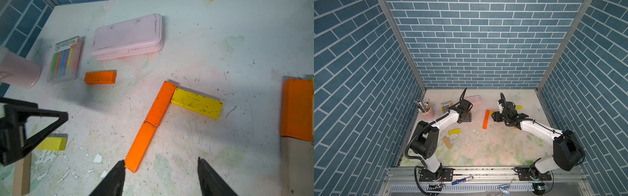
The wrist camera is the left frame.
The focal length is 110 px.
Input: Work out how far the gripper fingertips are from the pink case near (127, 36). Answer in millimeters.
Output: ~284mm
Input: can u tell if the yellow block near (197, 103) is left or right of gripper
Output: right
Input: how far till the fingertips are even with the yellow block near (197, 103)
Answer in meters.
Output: ~0.123m
